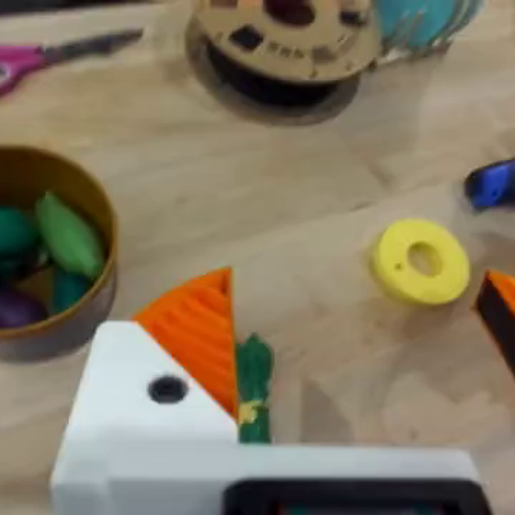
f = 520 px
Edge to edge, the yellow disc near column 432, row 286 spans 9.2 centimetres.
